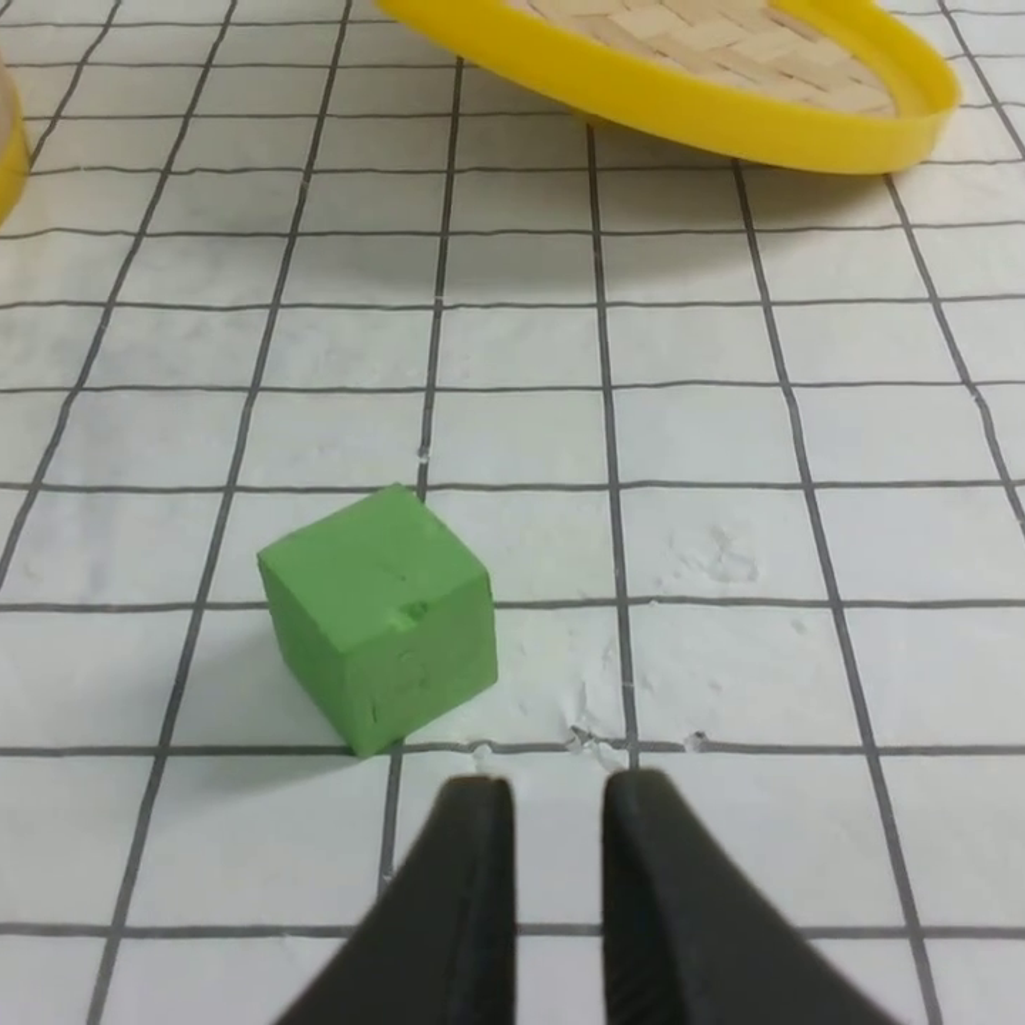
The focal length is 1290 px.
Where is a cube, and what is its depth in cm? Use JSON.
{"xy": [377, 615], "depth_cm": 24.4}
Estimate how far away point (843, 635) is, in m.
0.286
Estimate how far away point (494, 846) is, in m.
0.102
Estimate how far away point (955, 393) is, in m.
0.347
